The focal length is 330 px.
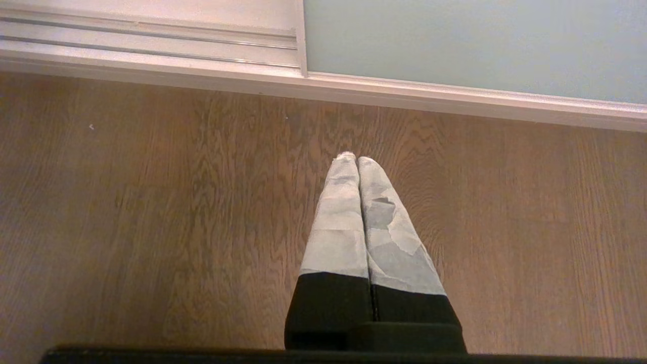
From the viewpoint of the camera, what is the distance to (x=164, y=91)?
669 millimetres

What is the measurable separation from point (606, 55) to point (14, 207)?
3.444 ft

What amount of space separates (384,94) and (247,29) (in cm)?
29.3

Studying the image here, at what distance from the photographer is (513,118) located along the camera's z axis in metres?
0.681

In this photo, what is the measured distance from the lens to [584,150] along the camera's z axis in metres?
0.691

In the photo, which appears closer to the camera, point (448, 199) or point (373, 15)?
point (373, 15)

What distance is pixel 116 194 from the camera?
24.42 inches

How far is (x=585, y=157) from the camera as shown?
0.688m

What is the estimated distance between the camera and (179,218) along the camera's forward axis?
0.616m

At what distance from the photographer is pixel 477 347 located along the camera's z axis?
57.7cm

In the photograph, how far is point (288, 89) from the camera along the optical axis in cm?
65.5

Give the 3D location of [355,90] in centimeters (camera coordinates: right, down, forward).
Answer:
(6.0, -18.1, 64.5)

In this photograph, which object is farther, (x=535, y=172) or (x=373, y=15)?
(x=535, y=172)

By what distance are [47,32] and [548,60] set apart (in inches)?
35.23

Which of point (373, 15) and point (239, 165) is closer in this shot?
point (373, 15)

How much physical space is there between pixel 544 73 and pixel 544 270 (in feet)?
1.230

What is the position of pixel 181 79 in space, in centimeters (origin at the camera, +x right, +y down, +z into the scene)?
(-28.9, -20.7, 65.3)

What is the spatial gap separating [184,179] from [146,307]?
239 mm

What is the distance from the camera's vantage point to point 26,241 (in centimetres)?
59.3

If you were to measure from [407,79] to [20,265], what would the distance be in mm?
779

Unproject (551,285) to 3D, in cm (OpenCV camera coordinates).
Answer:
(44.2, 20.1, 63.0)
